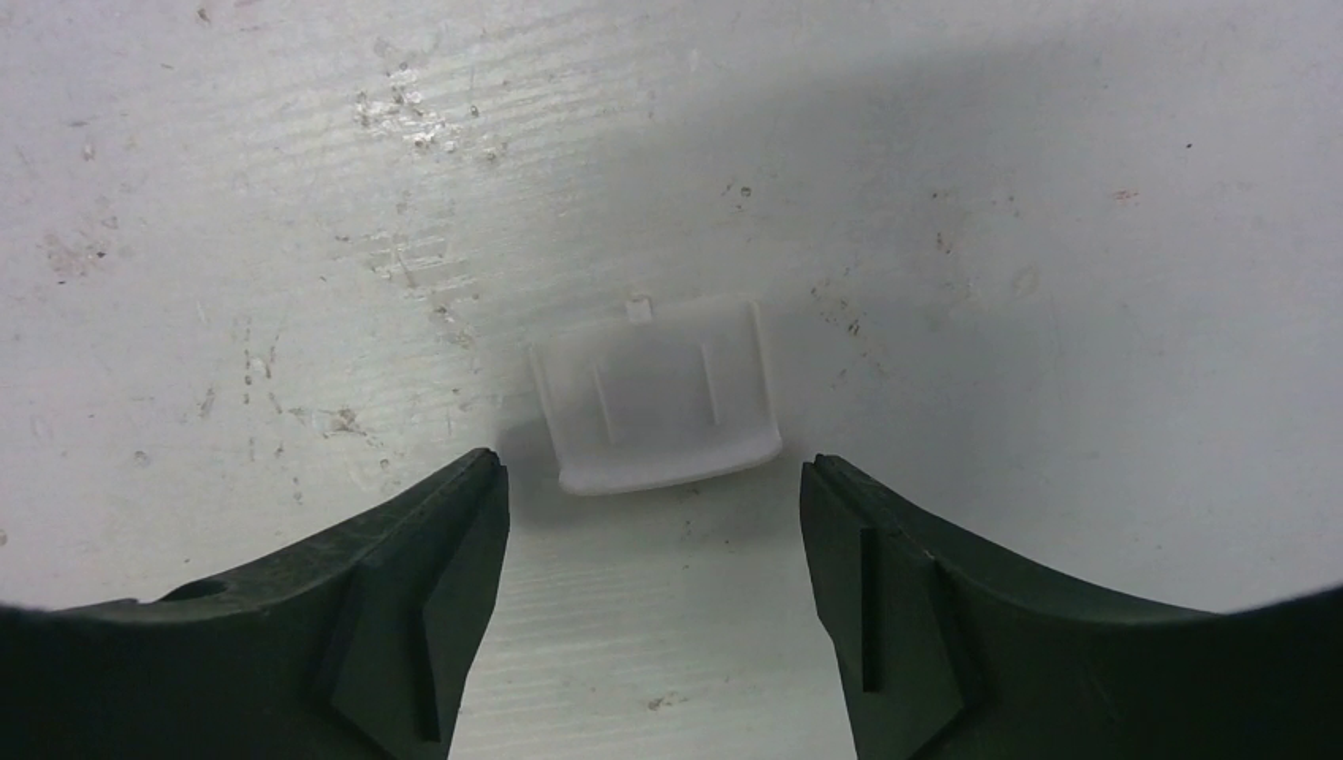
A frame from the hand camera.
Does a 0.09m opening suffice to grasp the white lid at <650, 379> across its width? yes
